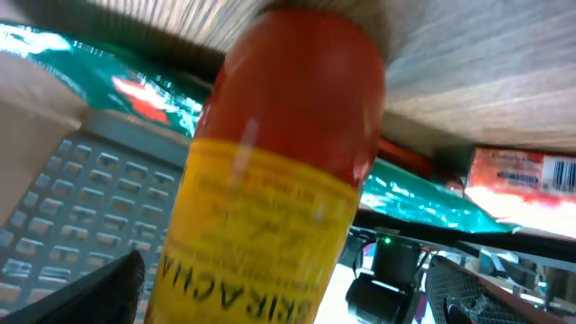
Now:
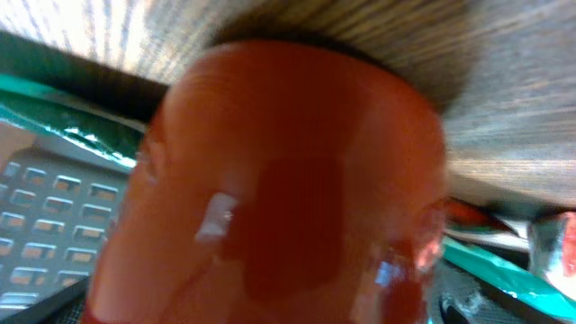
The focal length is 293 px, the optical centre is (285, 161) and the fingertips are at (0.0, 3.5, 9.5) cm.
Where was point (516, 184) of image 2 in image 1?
[440, 122]
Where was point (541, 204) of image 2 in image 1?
[463, 144]
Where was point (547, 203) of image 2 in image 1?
[465, 141]
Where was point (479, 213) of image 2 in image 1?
[431, 165]
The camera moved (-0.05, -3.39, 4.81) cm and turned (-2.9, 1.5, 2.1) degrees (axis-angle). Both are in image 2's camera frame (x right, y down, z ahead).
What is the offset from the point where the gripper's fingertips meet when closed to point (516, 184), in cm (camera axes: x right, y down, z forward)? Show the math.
In image 1: (440, 122)
Lens distortion: small
Corrected for the turn = (440, 122) rotated by (2.9, -1.5, -2.1) degrees = (430, 102)
Shift in x = 430 − 516 = -86 px
Pixels from centre = 430 − 285 = 145 px
Depth = (focal length × move right − pixels from centre × move ahead) / shift = (293 × (-0.05) − 145 × 4.81) / (-86) = (-14.65 − 697.45) / (-86) = -712.1 / (-86) = 8.3 cm
Right of the camera = (x − centre x) × depth / focal length = (516 − 285) × 8.3 / 293 = 6.5 cm
Down from the camera = (y − centre y) × depth / focal length = (184 − 161) × 8.3 / 293 = 0.7 cm
From the fingertips = (right, down, depth) − fingertips = (6.5, 0.7, 8.3) − (0.0, 3.5, 9.5) = (6.5, -2.8, -1.2) cm
If I closed now, would that point be between the fingertips? no
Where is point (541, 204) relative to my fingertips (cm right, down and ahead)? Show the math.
In image 1: (463, 144)
Lens distortion: small
Corrected for the turn = (463, 144) rotated by (2.9, -1.5, -2.1) degrees = (452, 123)
Shift in x = 452 − 541 = -89 px
Pixels from centre = 452 − 285 = 167 px
Depth = (focal length × move right − pixels from centre × move ahead) / shift = (293 × (-0.05) − 167 × 4.81) / (-89) = (-14.65 − 803.27) / (-89) = -817.92 / (-89) = 9.2 cm
Right of the camera = (x − centre x) × depth / focal length = (541 − 285) × 9.2 / 293 = 8.0 cm
Down from the camera = (y − centre y) × depth / focal length = (204 − 161) × 9.2 / 293 = 1.4 cm
From the fingertips = (right, down, depth) − fingertips = (8.0, 1.4, 9.2) − (0.0, 3.5, 9.5) = (8.0, -2.1, -0.3) cm
If I closed now, would that point be between the fingertips? no
